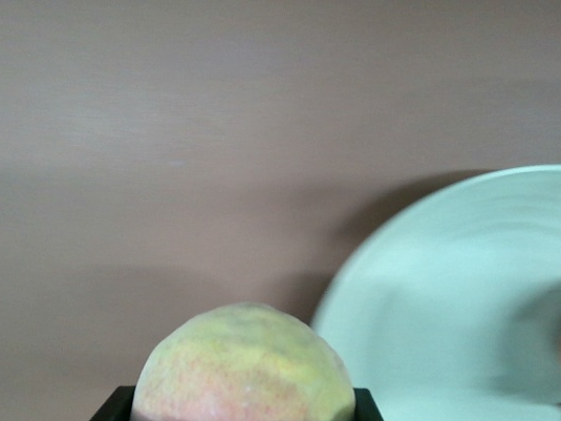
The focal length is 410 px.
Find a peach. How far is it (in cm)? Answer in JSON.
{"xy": [243, 401], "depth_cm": 11.6}
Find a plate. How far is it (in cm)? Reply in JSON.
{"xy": [444, 314], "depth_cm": 23.0}
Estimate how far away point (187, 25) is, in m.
0.21
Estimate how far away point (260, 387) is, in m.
0.12
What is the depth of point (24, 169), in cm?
23.4
